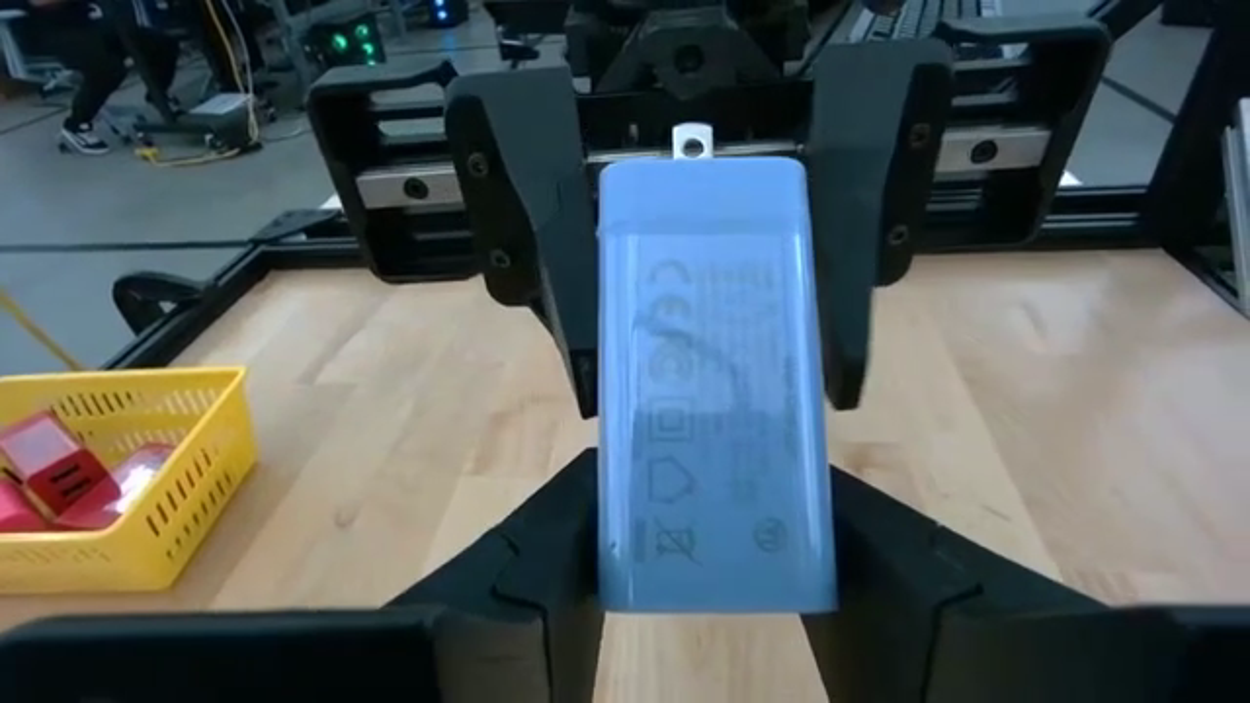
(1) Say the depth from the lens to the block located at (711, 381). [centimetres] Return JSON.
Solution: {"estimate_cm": 7.1}
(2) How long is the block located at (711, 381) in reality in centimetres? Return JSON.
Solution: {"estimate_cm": 5.3}
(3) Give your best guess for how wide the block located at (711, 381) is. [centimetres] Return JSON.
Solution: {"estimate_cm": 2.6}
